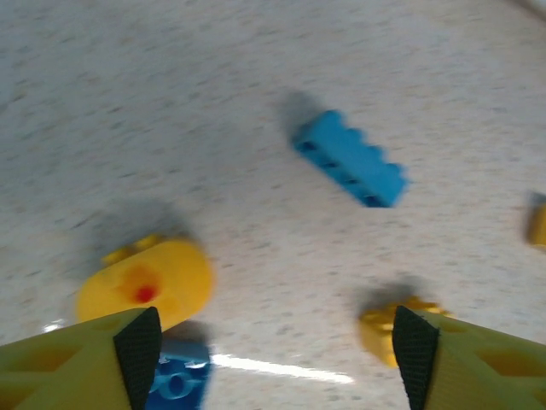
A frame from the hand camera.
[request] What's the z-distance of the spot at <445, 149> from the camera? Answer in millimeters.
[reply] 231 mm.
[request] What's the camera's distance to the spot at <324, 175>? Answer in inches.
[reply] 8.2 in.
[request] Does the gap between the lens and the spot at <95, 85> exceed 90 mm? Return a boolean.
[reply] True
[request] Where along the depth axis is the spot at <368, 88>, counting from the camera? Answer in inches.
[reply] 8.5 in.
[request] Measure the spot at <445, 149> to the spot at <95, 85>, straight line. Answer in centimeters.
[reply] 22.4 cm.
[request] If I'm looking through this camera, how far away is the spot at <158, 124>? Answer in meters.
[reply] 0.183 m.
